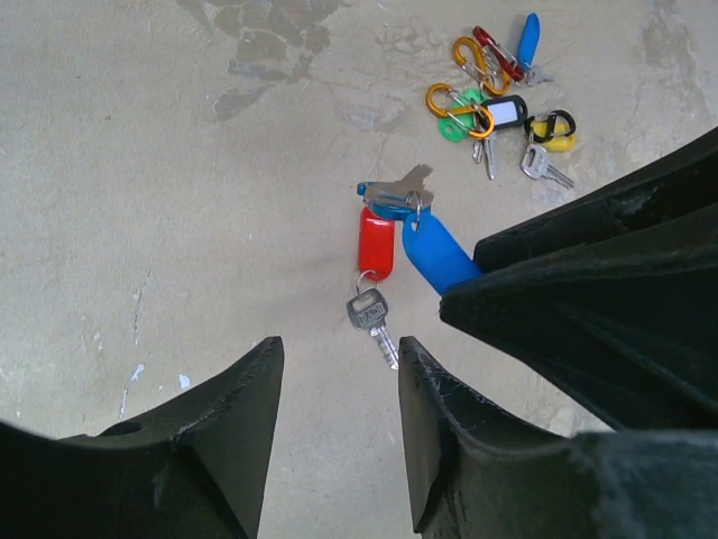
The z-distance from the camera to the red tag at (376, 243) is 10.4 in.
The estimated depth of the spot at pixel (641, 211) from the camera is 4.4 in.
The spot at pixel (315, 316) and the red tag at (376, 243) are 2.2 in apart.
